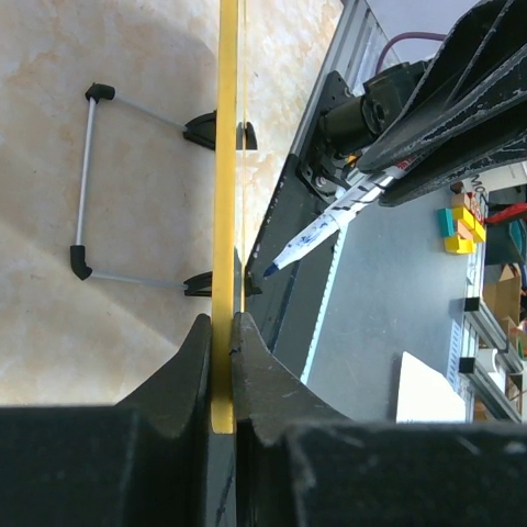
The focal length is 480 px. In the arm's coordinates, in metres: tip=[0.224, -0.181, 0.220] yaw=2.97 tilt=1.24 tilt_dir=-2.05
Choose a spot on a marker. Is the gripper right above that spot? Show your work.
Marker: pixel (379, 181)
Spot straight below the gripper: (4, 354)
Error right in the picture: about 0.062 m
Error up in the picture: about 0.059 m
Picture right, in the arm's axes = (cos(yaw), sin(yaw)) = (cos(2.97), sin(2.97)) = (-0.985, 0.171)
Picture up, in the arm's axes = (-sin(yaw), cos(yaw)) = (-0.171, -0.985)
Move = error right * picture right + error up * picture up = 0.062 * (-0.985, 0.171) + 0.059 * (-0.171, -0.985) = (-0.071, -0.048) m
Target = tip + move = (0.224, -0.181) + (-0.071, -0.048) = (0.153, -0.229) m
Length of the move = sqrt((-0.071)^2 + (-0.048)^2) = 0.086 m
Lined up (within 0.02 m)? 0.086 >= 0.02, so no
